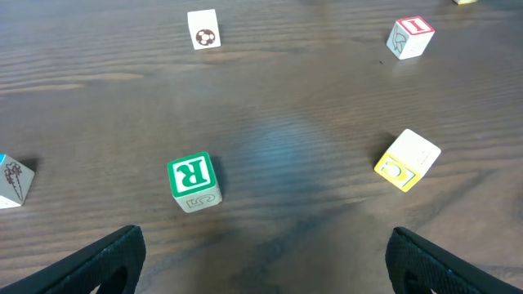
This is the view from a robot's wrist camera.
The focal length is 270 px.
So how far away from us is the soccer-ball block seen at 203,29 in this picture? Round it.
29 centimetres
Am I, at my fingertips, closer than 9.3 centimetres to the yellow-sided block seen at 408,160? True or false?
false
Estimate the sideways and vertical offset of the soccer-ball block seen at 203,29 from the gripper's line of sight. Round it.
left 7 centimetres; up 6 centimetres
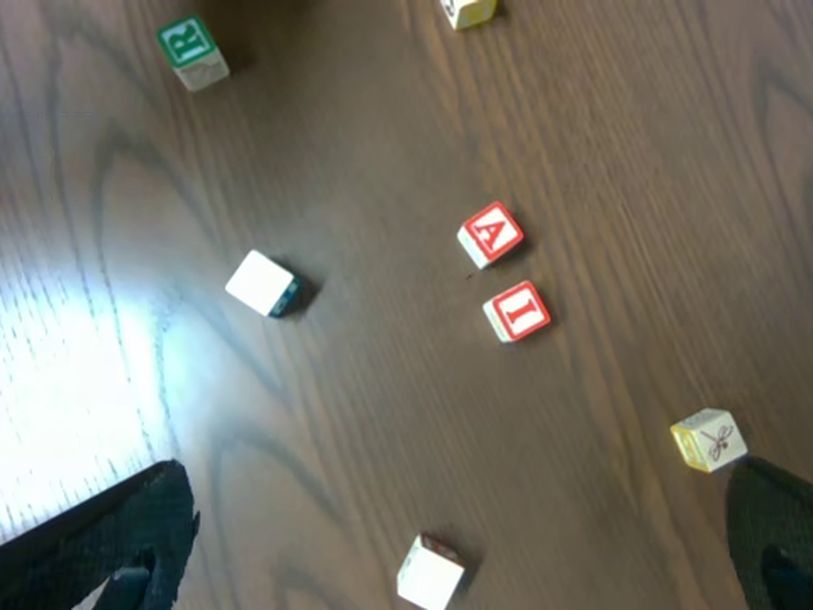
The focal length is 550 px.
So how far away from us is the block seen at 490,238 in this picture? Round it.
35 centimetres
